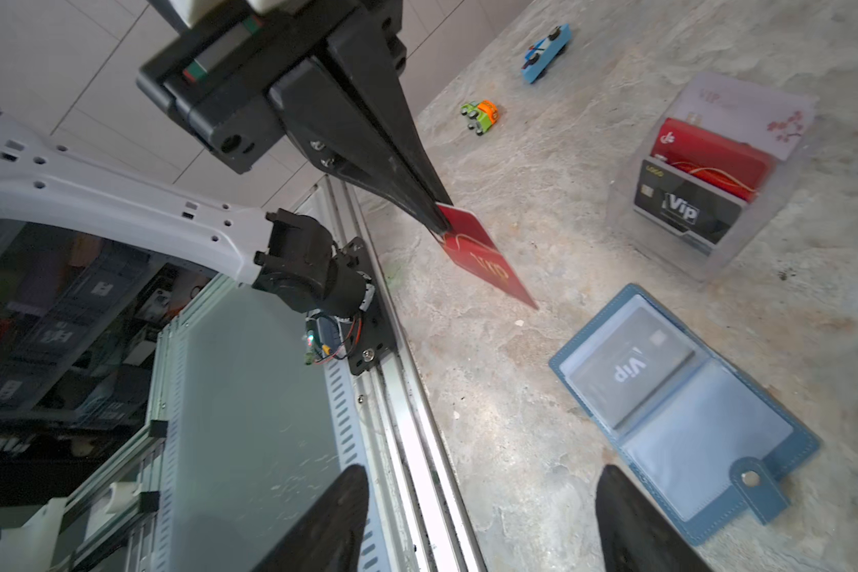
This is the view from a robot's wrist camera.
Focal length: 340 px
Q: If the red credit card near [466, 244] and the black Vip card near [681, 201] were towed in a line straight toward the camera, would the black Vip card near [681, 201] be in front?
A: no
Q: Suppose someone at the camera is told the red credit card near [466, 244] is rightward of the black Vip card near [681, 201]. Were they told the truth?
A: no
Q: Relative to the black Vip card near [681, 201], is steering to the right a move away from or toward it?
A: toward
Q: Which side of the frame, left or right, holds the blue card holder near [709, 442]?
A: right
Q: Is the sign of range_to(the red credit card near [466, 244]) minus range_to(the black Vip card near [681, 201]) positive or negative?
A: negative
